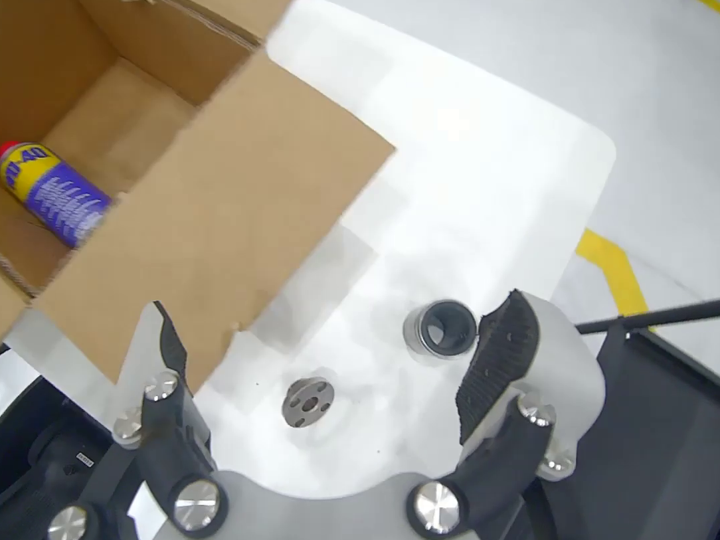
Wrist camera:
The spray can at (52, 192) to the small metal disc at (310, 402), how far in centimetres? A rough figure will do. Roughly 34 cm.
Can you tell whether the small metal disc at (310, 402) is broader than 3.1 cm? yes
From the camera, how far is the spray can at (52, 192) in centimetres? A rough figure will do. Roughly 31 cm from the viewpoint.
